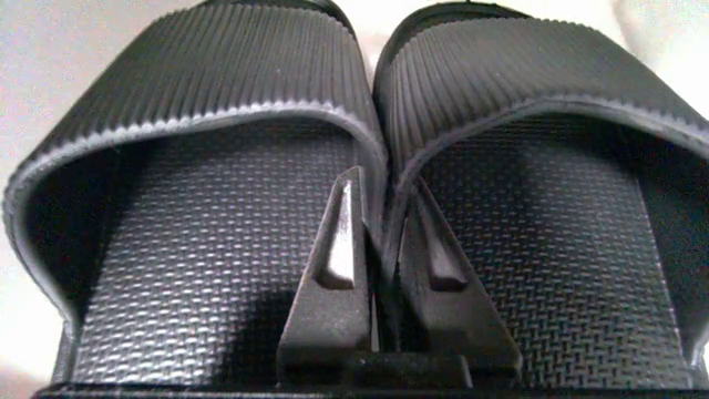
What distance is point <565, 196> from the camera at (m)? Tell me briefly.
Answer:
0.153 metres.
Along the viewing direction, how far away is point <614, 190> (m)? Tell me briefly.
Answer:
Roughly 0.154 metres from the viewpoint.
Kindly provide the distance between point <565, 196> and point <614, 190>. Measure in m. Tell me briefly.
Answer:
Close to 0.022 metres.
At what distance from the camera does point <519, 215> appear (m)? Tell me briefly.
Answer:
Approximately 0.147 metres.
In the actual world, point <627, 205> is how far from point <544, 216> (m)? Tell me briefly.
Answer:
Straight line: 0.037 metres.
